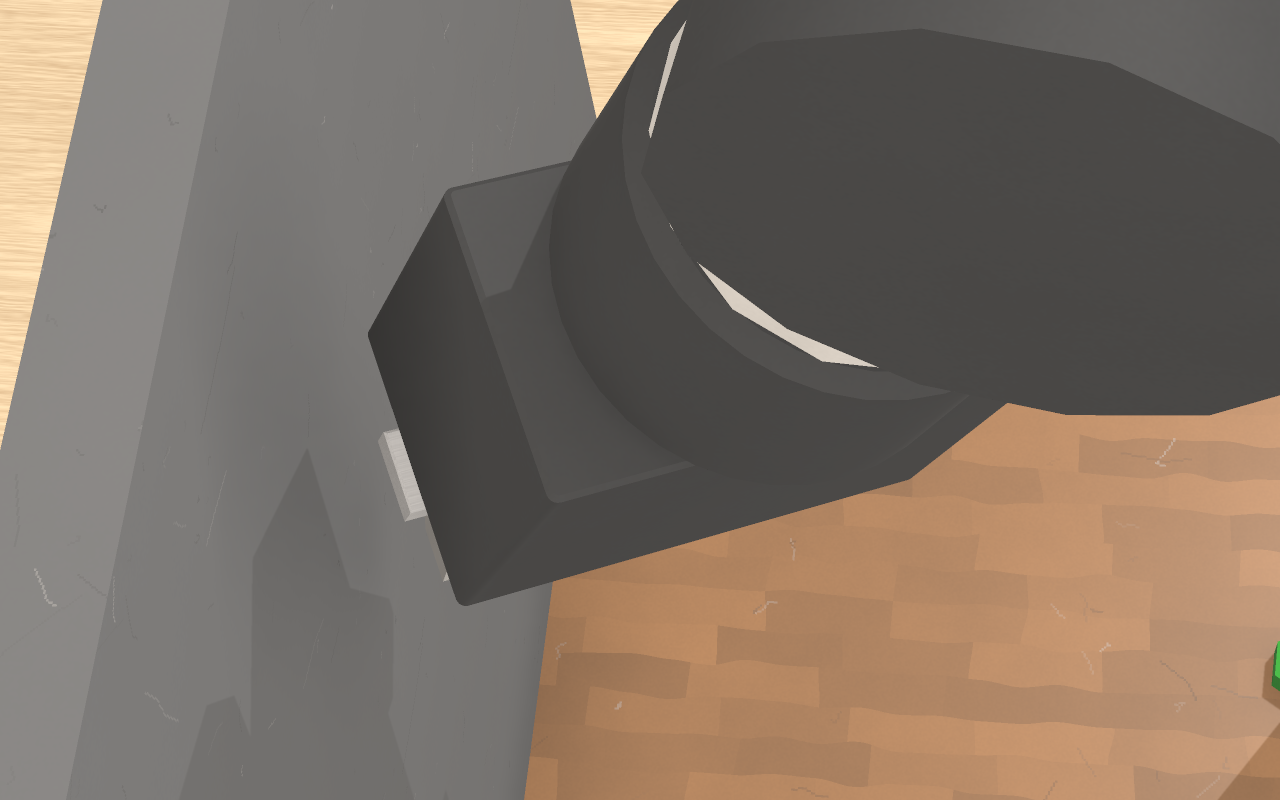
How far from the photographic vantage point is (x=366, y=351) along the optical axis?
1.687ft

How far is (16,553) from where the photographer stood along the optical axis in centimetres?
37.8

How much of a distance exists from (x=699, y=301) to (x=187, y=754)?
0.117 m

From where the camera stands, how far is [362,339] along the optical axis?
20.10 inches

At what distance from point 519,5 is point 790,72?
38.3cm

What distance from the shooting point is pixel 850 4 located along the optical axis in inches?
10.35

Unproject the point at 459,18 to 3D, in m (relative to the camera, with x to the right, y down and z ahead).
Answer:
(-0.039, -0.081, 0.580)

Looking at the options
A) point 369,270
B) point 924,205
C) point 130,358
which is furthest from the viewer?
point 369,270

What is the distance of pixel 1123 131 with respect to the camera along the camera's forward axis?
0.864 ft

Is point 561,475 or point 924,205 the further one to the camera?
point 561,475

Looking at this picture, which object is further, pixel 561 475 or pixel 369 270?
pixel 369 270

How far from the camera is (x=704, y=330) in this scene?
36.1 cm

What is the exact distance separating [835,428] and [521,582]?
0.088 meters

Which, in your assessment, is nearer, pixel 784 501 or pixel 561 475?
pixel 561 475

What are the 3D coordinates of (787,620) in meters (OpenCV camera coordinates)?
(0.040, 0.059, 0.729)

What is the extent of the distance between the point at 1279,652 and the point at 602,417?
1.164 feet

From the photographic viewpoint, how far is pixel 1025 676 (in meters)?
0.715

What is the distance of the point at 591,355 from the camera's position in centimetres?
39.2

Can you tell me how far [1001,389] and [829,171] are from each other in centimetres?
4.9

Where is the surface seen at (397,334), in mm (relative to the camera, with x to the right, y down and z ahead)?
(-39, -11, 442)

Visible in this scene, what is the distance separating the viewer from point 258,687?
453mm

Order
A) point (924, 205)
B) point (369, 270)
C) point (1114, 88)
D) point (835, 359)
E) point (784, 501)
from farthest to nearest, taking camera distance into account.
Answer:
point (369, 270) > point (784, 501) > point (835, 359) > point (924, 205) > point (1114, 88)

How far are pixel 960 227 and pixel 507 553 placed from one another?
14.6 centimetres
